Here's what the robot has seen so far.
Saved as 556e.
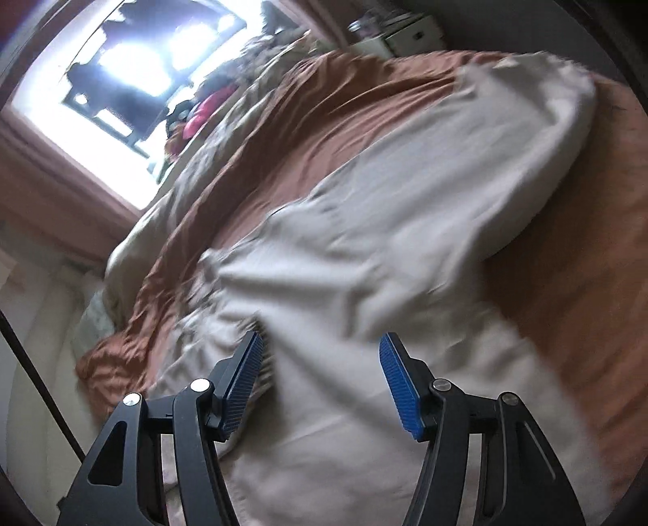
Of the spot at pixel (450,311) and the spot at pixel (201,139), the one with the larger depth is the spot at pixel (201,139).
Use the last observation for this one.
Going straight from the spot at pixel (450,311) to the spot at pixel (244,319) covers 24.3cm.
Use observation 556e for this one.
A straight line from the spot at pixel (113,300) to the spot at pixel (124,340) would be 32.3cm long.
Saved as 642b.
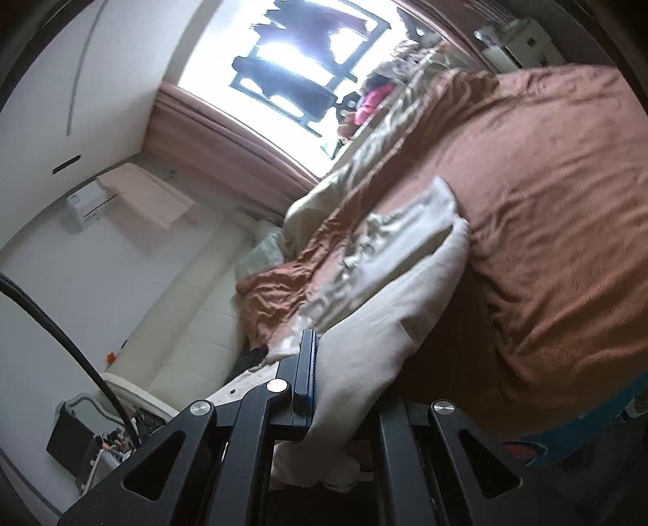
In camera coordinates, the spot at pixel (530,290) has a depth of 19.8cm.
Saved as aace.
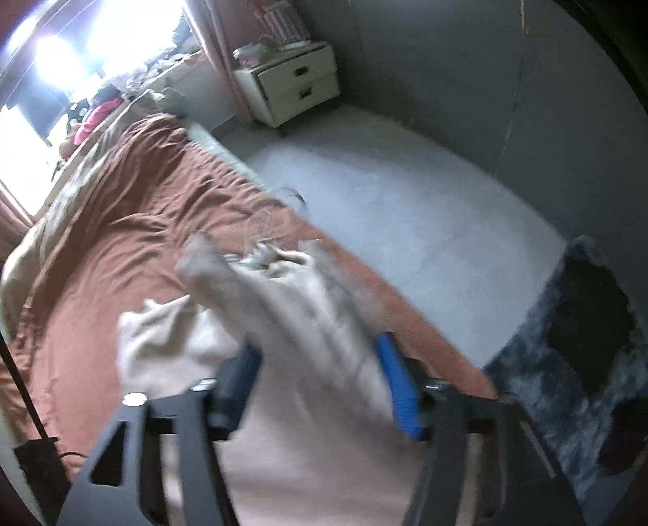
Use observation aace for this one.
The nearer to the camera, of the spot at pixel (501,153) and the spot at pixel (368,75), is the spot at pixel (501,153).
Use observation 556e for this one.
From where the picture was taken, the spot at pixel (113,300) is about 86.6cm away.
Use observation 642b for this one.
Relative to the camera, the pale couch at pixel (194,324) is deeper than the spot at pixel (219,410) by 135.6cm.
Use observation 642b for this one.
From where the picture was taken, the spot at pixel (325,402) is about 7.9cm away.
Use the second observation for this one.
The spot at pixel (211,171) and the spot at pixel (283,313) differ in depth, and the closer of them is the spot at pixel (283,313).
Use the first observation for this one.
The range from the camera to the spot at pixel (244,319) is 30.8cm.
